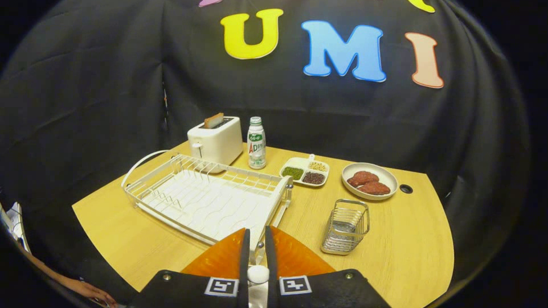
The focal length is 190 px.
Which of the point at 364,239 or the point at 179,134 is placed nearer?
the point at 364,239

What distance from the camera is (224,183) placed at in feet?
1.758

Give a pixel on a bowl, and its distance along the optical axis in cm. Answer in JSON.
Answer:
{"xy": [369, 181], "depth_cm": 54.5}

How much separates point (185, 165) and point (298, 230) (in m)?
0.457

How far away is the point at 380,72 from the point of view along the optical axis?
1.961 ft

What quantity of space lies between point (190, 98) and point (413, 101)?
3.632 feet

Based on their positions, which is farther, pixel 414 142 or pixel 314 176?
pixel 414 142

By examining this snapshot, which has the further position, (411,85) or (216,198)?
(411,85)

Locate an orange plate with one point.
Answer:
(298, 259)

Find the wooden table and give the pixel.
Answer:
[403,250]

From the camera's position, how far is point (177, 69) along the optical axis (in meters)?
0.860

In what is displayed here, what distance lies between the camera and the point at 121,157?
2.530 ft

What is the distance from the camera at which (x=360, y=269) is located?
0.860 feet

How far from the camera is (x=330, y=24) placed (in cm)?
56.6

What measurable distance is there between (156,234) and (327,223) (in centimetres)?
39.7

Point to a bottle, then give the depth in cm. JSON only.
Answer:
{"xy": [256, 143], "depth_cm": 59.6}

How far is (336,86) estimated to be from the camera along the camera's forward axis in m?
0.690

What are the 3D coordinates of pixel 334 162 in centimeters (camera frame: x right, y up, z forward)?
(24.6, -3.9, 72.9)

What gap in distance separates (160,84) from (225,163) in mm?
780

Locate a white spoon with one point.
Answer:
(258, 279)

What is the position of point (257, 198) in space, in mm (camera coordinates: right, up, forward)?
(-43, -136, 478)

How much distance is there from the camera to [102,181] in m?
0.668

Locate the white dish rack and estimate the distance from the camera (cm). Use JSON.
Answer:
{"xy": [207, 196], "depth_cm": 47.2}
